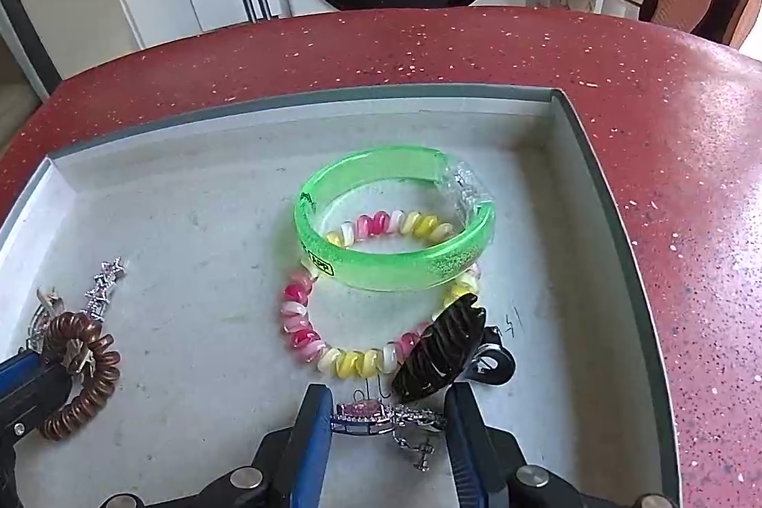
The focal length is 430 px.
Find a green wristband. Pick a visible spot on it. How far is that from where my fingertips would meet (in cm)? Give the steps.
Where the fingertips would meet: at (388, 407), depth ≈ 12.9 cm
Green wristband: at (422, 269), depth ≈ 13.7 cm
Ahead = object depth − fingertip depth = 13.7 − 12.9 = 0.8 cm
Right of the fingertips ≈ 1.1 cm
Down from the fingertips ≈ -4.3 cm
Straight-line distance = √(ahead² + right² + down²) = √(0.8² + 1.1² + (-4.3)²) = 4.5 cm
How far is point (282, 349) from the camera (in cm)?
14.6
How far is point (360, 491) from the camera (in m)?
0.12
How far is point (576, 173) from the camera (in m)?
0.15
